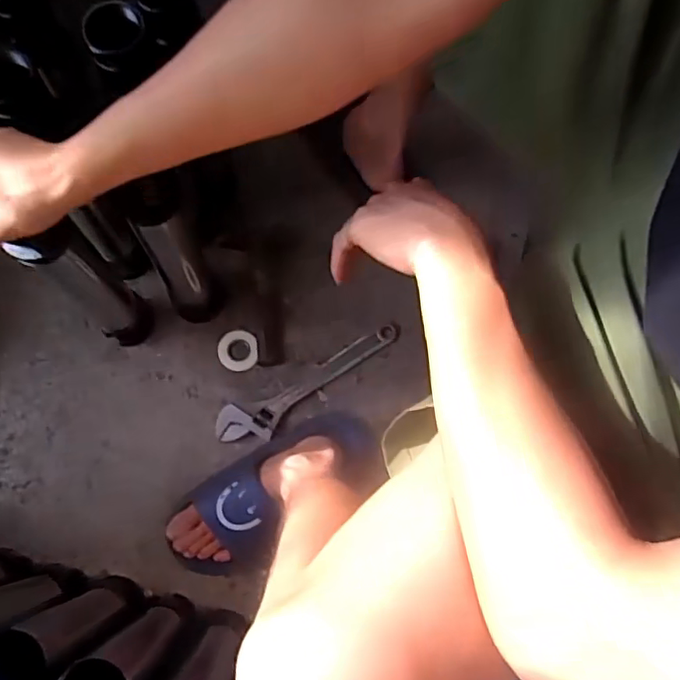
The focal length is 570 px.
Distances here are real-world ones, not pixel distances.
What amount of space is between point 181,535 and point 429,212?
1.719 feet

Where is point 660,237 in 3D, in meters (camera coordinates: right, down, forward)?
(0.207, -0.064, 0.389)

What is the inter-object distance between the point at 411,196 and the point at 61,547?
645 millimetres

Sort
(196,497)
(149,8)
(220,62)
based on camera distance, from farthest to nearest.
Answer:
(196,497) > (149,8) > (220,62)

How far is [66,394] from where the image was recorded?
2.556 feet

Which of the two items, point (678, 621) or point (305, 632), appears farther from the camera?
point (305, 632)

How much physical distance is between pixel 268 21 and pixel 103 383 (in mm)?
594

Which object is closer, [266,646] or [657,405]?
[266,646]

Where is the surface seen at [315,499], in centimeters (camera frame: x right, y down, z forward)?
(-2.2, 13.6, 46.8)

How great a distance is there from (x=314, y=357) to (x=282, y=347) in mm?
49

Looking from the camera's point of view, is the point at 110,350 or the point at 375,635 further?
the point at 110,350

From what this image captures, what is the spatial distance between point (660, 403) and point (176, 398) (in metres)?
0.602

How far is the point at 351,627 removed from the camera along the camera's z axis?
0.880 feet

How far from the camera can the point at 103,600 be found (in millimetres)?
642

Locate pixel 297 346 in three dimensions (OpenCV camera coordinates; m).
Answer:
(-0.065, 0.012, 0.818)

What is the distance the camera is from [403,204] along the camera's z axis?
0.432 m

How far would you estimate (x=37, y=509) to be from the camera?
2.404 ft

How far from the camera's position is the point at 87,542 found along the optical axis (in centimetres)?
72.7

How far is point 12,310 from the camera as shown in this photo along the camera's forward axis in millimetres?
809

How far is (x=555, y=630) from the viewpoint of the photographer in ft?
0.791

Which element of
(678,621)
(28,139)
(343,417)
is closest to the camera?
(678,621)

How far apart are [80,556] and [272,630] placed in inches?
21.87

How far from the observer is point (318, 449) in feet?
2.331
